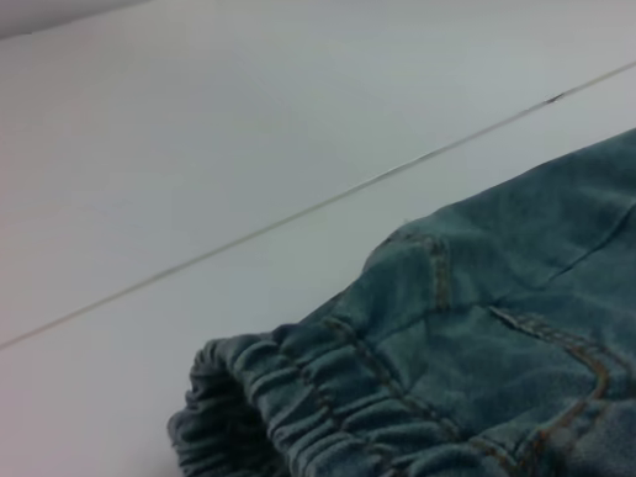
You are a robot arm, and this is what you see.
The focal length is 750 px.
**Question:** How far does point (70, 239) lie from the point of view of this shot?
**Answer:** 16.0 in

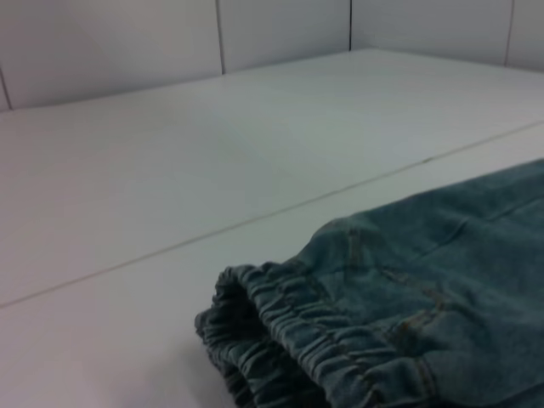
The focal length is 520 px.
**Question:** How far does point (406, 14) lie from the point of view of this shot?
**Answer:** 43.6 in

